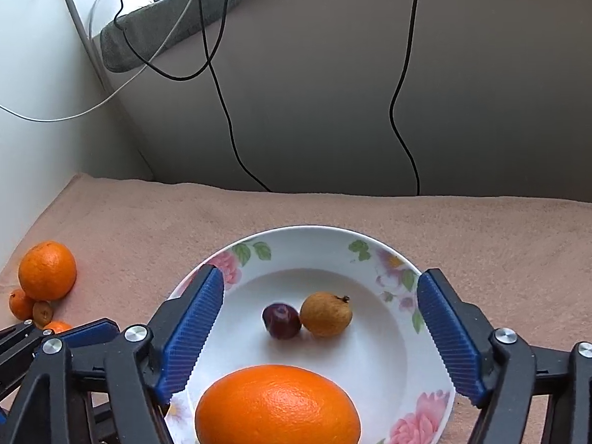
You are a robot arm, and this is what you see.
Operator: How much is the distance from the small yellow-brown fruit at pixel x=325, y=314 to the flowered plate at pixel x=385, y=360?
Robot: 0.043 m
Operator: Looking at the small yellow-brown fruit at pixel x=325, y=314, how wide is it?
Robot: 0.030 m
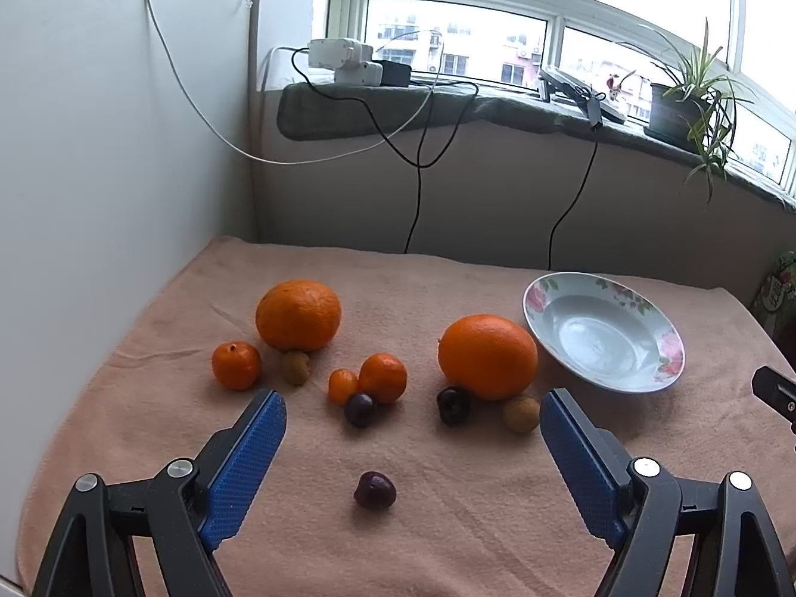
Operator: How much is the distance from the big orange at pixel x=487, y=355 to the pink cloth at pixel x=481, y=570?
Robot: 0.144 m
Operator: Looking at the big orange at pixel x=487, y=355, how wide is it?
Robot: 0.075 m
